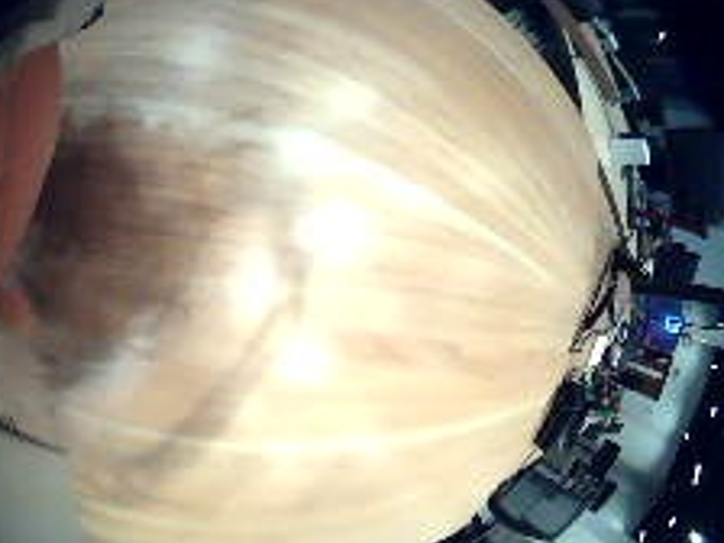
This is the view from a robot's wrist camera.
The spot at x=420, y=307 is zero centimetres above the work surface.
